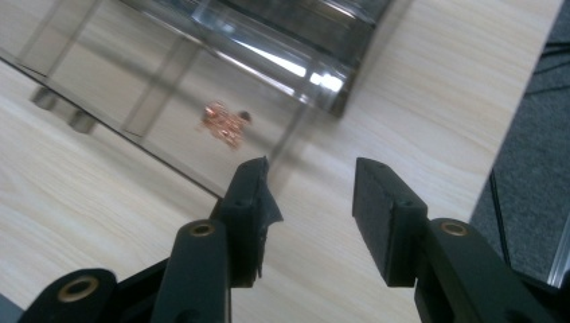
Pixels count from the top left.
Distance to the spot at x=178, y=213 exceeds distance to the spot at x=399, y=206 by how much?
136 millimeters

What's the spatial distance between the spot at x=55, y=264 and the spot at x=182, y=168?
111 millimeters

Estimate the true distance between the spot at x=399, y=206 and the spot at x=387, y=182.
13 millimeters

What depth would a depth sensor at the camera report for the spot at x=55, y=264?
206 millimeters

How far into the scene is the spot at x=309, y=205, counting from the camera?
206 millimeters

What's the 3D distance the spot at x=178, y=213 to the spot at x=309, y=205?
94 millimeters

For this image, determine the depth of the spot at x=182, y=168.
215 millimeters

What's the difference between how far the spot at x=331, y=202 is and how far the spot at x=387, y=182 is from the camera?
120 millimeters

